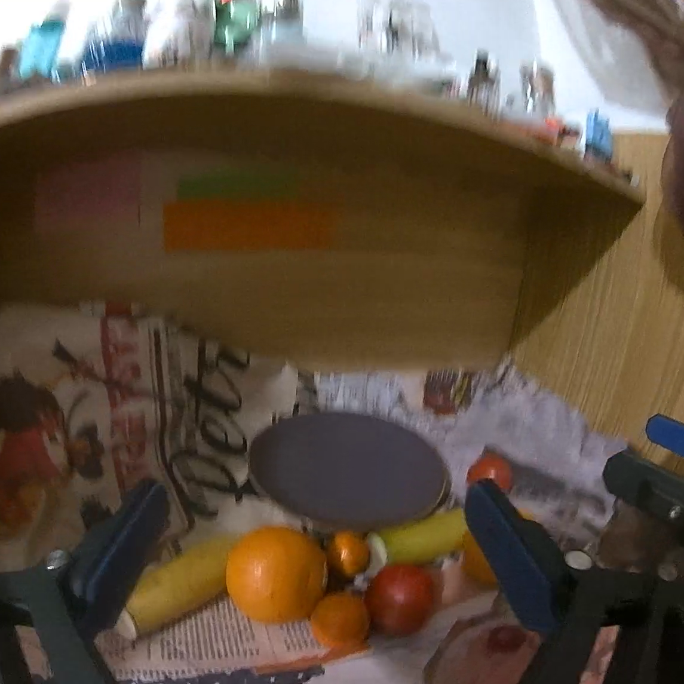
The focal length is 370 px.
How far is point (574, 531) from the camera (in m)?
0.258
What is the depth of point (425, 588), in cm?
19.7
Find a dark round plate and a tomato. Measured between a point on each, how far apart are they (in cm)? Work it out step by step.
Dark round plate: pixel (342, 471), depth ≈ 35.8 cm
Tomato: pixel (399, 597), depth ≈ 19.0 cm
Offset in the image plane ≈ 4.7 cm
Depth offset = 35.8 - 19.0 = 16.8 cm
Straight-line distance = √(offset in the image plane² + depth offset²) = √(4.7² + 16.8²) = 17.4 cm
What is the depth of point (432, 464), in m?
0.352
